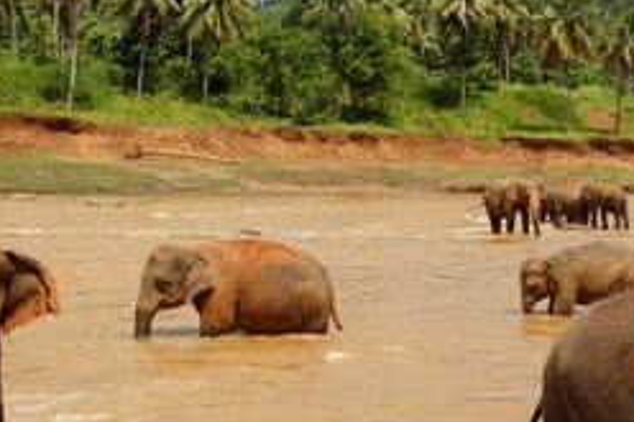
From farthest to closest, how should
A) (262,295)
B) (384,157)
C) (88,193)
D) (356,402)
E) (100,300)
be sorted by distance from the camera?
(384,157)
(88,193)
(100,300)
(262,295)
(356,402)

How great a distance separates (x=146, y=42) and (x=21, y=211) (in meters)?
31.8

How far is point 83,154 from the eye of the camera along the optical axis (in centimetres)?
5575

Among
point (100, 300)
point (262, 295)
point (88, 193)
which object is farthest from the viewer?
point (88, 193)

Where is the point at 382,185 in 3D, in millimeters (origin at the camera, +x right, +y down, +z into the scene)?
(2999, -1160, 57845)

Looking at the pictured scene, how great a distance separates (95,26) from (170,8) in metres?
13.3

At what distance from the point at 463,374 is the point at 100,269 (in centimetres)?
1087

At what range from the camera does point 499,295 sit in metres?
19.1

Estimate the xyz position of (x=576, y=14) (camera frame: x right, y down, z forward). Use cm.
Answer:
(1568, -1189, 7605)

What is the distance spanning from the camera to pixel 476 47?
79.2m

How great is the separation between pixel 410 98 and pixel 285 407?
6602 centimetres

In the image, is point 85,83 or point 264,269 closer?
point 264,269

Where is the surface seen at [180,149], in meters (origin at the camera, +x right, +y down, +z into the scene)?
(-6.19, -2.76, 58.43)

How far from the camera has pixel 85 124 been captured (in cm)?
5774

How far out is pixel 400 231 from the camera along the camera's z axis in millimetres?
33482

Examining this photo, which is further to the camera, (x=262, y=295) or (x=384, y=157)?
(x=384, y=157)

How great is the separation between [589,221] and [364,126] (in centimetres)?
2986

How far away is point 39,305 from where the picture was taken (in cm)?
797

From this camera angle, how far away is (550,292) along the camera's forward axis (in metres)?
16.5

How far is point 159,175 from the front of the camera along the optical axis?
51.5 metres

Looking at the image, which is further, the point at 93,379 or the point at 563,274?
the point at 563,274

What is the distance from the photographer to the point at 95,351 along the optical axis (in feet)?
44.6

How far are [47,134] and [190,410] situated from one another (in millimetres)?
47949
